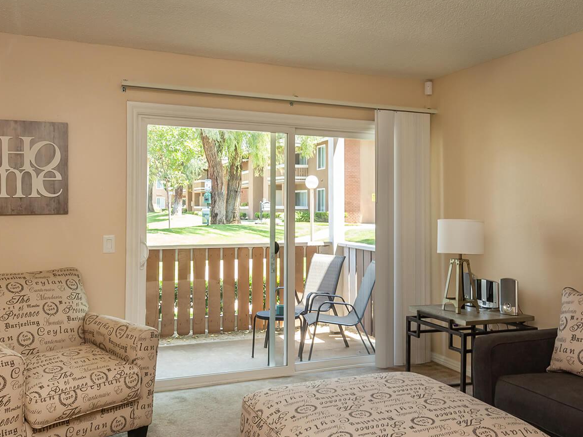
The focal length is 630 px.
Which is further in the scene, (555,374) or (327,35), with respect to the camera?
(327,35)

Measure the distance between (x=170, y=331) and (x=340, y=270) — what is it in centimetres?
144

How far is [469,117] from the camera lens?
4.99m

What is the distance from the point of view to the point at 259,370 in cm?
505

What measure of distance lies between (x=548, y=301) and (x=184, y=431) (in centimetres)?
246

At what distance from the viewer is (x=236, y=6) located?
142 inches

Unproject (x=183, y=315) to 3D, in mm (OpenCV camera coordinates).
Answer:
(-799, 733, 4967)

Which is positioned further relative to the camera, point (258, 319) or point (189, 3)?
point (258, 319)

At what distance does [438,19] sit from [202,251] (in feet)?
8.20

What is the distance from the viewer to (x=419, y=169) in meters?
5.36

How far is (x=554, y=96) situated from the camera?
159 inches

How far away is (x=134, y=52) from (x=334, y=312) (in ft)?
8.51

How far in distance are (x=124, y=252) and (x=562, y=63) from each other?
10.8ft

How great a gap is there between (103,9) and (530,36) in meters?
2.67

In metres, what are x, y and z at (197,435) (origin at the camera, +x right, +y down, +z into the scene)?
(-0.53, 1.26, 3.81)

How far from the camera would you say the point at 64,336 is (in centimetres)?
405

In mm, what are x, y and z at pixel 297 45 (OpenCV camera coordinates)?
(53, -1228, 4447)

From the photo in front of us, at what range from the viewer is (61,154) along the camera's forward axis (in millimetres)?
4510

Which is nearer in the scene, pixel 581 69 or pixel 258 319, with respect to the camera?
pixel 581 69

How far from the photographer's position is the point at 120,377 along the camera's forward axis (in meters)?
3.50

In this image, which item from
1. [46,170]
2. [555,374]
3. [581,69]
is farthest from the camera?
[46,170]

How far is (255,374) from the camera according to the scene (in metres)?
5.02

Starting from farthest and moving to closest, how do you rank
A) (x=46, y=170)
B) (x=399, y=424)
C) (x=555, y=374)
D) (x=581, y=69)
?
(x=46, y=170) → (x=581, y=69) → (x=555, y=374) → (x=399, y=424)
